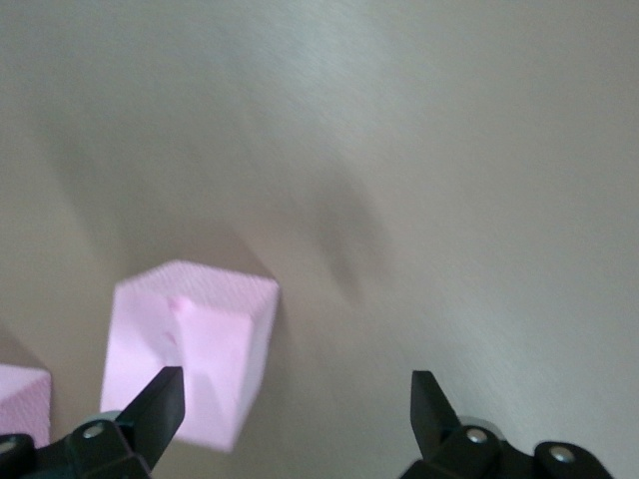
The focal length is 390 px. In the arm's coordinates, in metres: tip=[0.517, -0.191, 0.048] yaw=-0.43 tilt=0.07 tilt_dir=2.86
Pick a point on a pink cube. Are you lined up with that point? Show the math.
Pink cube: at (190, 349)
Where the gripper would land: (311, 343)
Error right in the picture ≈ -0.044 m
Error up in the picture ≈ 0.019 m
Picture right, in the arm's axes = (cos(yaw), sin(yaw)) = (cos(-0.43), sin(-0.43)) = (0.909, -0.417)
Picture up, in the arm's axes = (-sin(yaw), cos(yaw)) = (0.417, 0.909)
Move = error right × picture right + error up × picture up = -0.044 × (0.909, -0.417) + 0.019 × (0.417, 0.909) = (-0.032, 0.036) m
Goal = tip + move = (0.517, -0.191) + (-0.032, 0.036) = (0.485, -0.155) m
Distance to move = √((-0.032)² + 0.036²) = 0.048 m
Lined up (within 0.02 m)? 0.048 ≥ 0.02, so no
